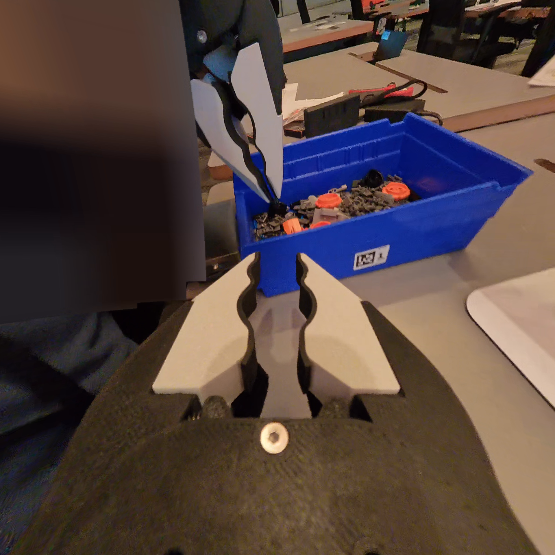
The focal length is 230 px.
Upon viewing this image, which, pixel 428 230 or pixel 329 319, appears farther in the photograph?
pixel 428 230

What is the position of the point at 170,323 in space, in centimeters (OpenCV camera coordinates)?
(-3.8, 1.6, 8.3)

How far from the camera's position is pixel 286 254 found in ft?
0.78

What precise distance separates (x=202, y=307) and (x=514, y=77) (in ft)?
2.94

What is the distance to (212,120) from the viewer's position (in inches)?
6.91

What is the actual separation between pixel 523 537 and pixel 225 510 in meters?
0.05

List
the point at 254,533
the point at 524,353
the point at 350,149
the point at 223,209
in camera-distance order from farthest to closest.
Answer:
the point at 223,209 > the point at 350,149 > the point at 524,353 > the point at 254,533

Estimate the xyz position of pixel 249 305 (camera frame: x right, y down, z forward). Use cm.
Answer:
(-1.2, 1.3, 10.2)

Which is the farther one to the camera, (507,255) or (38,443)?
(507,255)

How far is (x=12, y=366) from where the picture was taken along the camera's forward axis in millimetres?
156

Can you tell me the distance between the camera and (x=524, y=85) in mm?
512

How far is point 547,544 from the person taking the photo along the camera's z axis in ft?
0.47

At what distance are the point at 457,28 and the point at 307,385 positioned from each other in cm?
260.9

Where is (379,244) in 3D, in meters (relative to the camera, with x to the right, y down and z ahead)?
(0.114, -0.036, 0.258)

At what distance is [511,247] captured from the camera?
0.937 ft

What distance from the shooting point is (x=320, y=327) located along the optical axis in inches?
3.22

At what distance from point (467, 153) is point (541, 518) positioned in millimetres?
327

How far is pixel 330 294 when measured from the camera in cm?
9.7

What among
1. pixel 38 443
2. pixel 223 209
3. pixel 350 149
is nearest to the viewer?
pixel 38 443

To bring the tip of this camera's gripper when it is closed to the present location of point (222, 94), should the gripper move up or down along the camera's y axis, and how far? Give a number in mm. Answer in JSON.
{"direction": "up", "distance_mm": 118}

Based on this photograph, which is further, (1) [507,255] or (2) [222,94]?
(1) [507,255]

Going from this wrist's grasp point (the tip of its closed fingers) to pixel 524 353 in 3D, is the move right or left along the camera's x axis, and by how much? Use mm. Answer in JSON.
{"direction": "right", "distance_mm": 221}

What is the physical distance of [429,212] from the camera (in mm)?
227

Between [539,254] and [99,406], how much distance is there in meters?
0.42

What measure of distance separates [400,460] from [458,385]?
0.22 m

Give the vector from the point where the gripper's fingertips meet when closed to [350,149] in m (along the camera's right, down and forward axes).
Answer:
(0.114, -0.188, 0.216)

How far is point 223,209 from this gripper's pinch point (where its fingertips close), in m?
0.31
